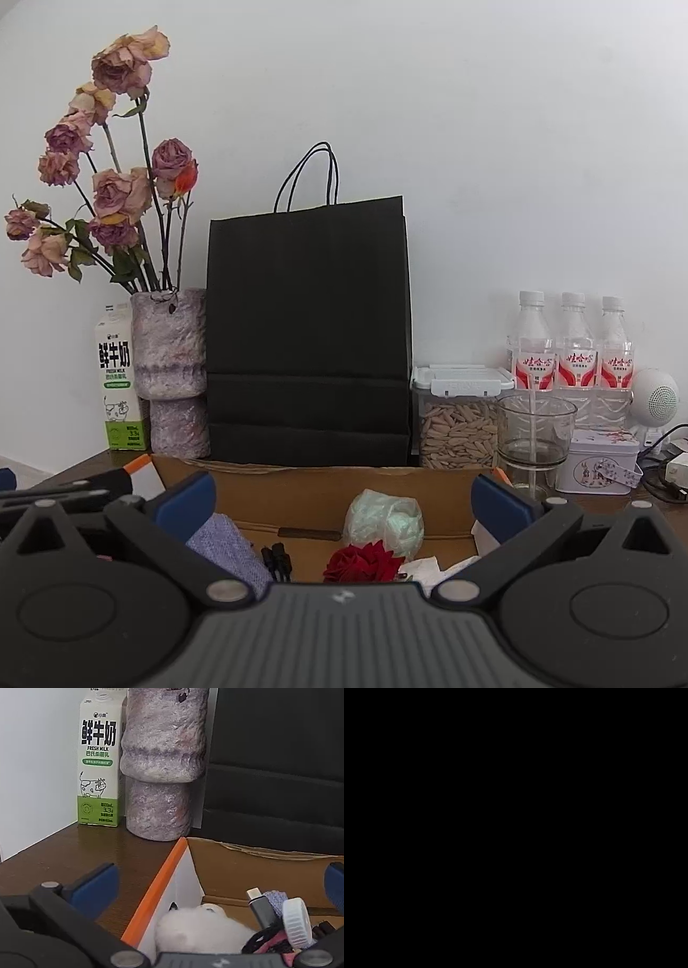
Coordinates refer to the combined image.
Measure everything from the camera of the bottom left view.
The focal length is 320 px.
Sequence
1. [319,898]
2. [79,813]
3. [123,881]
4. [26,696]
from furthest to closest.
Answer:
[26,696]
[79,813]
[123,881]
[319,898]

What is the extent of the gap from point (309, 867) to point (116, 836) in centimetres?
30.8

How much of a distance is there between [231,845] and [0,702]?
67.6 centimetres

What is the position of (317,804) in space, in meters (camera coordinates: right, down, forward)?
(0.197, -0.028, 0.406)

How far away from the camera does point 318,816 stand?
1.345 ft

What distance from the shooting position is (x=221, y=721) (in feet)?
1.369

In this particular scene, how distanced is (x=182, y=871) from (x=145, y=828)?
21.9cm

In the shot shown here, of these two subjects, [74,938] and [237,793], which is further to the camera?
[237,793]

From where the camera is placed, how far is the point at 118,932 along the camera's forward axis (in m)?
0.289

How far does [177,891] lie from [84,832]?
11.49 inches

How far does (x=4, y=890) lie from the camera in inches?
12.98

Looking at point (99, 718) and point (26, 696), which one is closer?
point (99, 718)

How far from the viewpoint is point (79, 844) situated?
47.0 centimetres

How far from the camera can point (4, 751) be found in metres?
0.701

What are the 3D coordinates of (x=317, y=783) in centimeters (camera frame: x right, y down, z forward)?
(19.4, -5.7, 39.8)

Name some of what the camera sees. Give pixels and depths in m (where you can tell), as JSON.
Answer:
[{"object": "open cardboard box", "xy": [311, 872], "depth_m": 0.304}, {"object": "grey plug", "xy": [262, 908], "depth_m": 0.171}, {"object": "white ribbed cap", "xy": [297, 921]}]

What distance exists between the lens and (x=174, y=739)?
43.7 centimetres

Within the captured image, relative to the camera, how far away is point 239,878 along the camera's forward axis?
325mm
